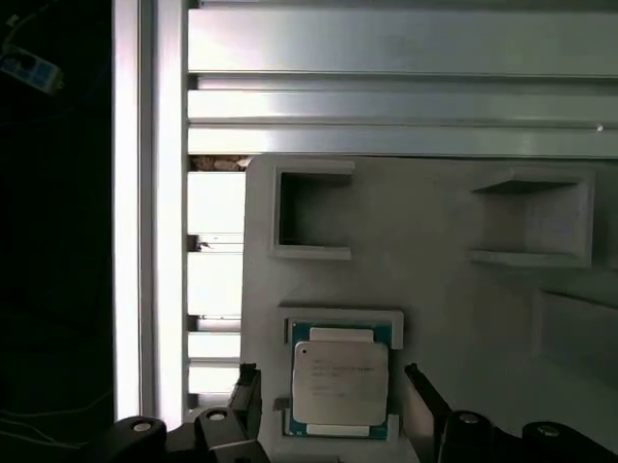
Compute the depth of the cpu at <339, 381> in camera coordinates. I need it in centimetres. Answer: About 18.2 cm
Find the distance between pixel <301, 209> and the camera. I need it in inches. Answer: About 7.7 in
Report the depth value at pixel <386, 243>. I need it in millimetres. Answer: About 196 mm
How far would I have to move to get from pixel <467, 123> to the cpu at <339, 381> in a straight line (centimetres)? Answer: About 13.8 cm
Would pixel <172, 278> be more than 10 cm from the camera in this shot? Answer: Yes
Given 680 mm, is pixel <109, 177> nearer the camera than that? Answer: No
